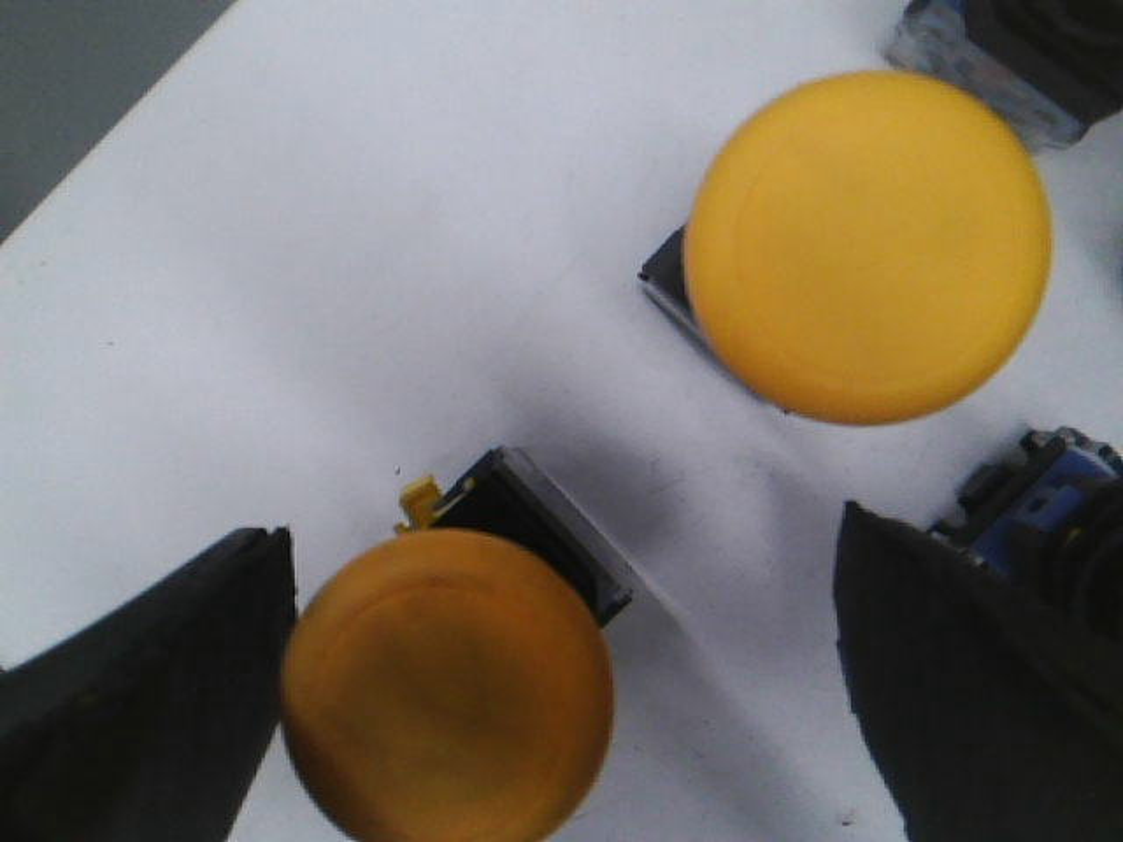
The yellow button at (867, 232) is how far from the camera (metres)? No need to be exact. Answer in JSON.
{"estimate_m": 0.09}

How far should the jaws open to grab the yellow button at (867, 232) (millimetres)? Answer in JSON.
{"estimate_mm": 38}

